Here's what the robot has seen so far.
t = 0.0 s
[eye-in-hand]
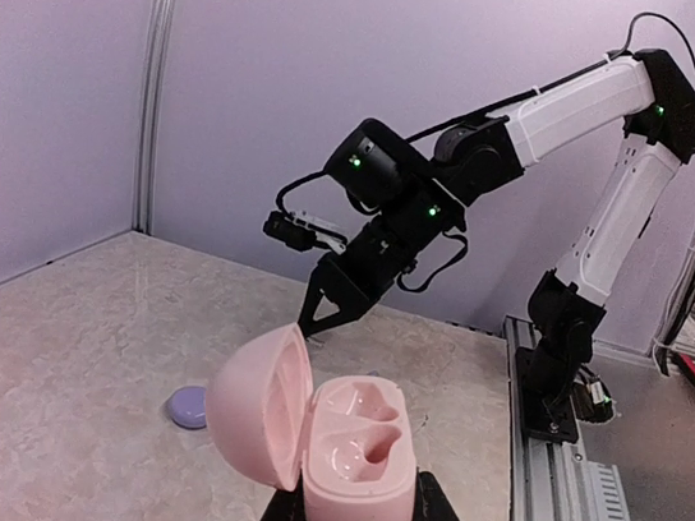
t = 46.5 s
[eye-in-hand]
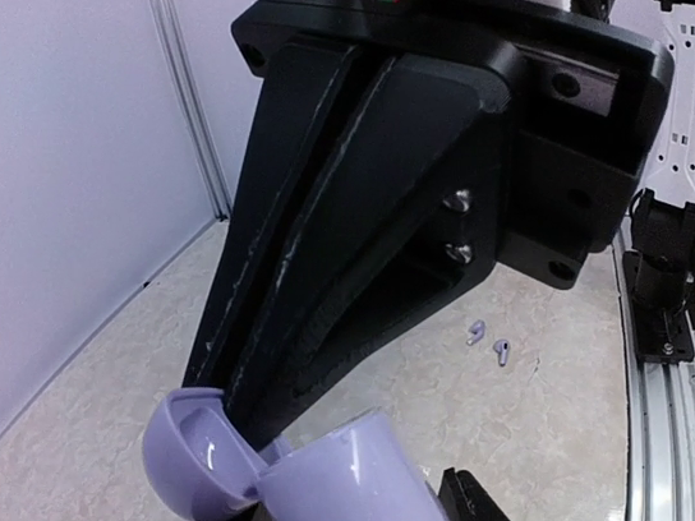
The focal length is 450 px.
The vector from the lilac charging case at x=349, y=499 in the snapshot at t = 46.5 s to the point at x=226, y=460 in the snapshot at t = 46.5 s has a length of 2.2 cm.
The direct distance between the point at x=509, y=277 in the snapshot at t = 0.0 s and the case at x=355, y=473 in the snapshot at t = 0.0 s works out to 69.2 cm.
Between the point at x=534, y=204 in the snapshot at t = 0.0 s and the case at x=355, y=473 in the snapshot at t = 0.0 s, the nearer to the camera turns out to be the case at x=355, y=473 in the snapshot at t = 0.0 s.
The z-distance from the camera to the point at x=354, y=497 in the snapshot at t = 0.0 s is 6.8 cm.
